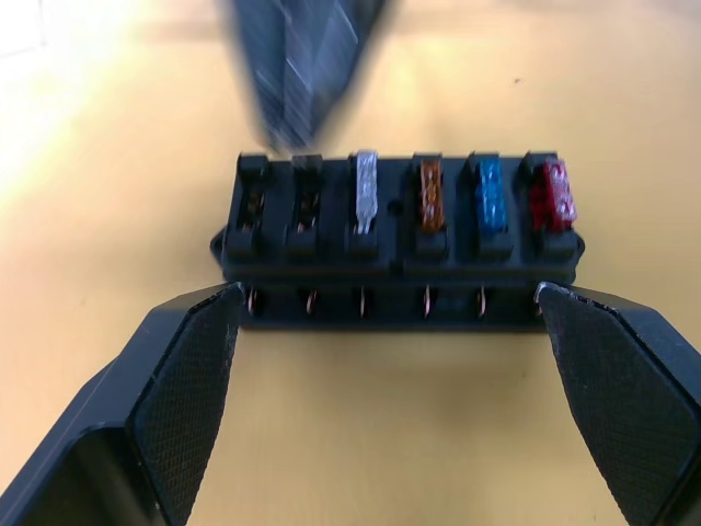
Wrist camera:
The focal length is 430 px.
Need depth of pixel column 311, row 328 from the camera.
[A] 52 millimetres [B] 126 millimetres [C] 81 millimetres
[B] 126 millimetres
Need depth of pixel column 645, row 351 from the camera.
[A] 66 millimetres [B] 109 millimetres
[A] 66 millimetres
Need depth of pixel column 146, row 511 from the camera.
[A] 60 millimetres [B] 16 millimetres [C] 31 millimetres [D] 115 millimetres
[A] 60 millimetres
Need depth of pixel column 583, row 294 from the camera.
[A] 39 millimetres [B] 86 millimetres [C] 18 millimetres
[B] 86 millimetres
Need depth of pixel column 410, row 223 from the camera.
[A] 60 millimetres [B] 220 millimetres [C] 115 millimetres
[C] 115 millimetres
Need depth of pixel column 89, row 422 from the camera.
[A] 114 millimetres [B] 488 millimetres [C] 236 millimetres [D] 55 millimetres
[D] 55 millimetres
